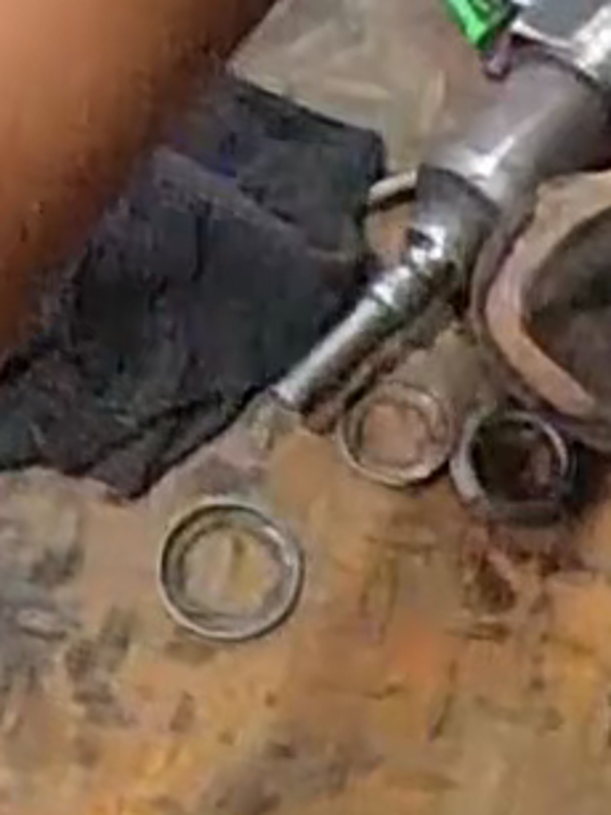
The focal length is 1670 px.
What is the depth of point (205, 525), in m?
0.631
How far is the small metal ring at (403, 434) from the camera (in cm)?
65.1
